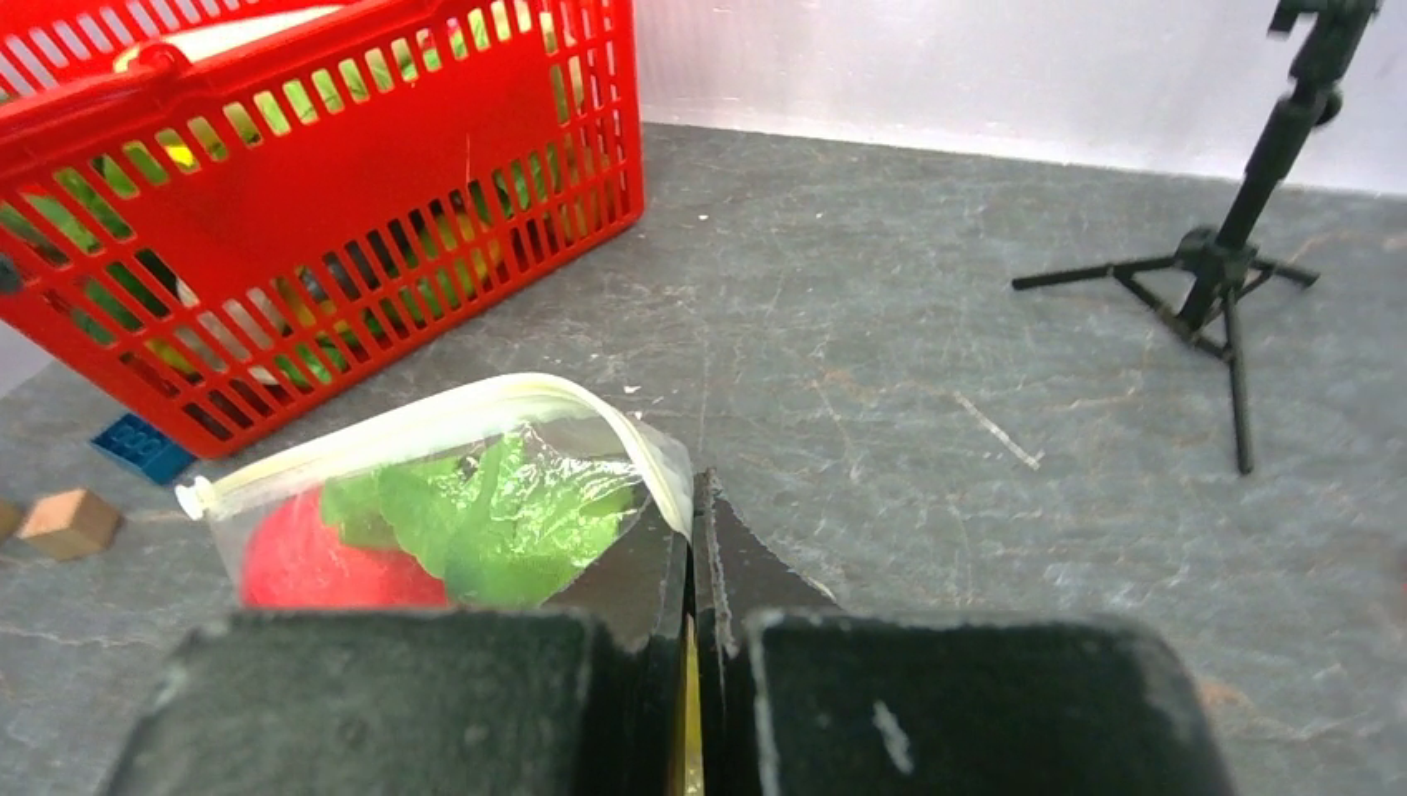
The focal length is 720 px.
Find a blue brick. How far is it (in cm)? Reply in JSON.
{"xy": [141, 448], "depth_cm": 47.9}
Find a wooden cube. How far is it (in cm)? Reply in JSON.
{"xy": [70, 523], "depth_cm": 42.9}
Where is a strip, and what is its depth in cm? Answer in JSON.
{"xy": [448, 415], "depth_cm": 18.5}
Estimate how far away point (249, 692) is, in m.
0.032
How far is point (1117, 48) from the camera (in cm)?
55.3
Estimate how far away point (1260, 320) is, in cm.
45.6
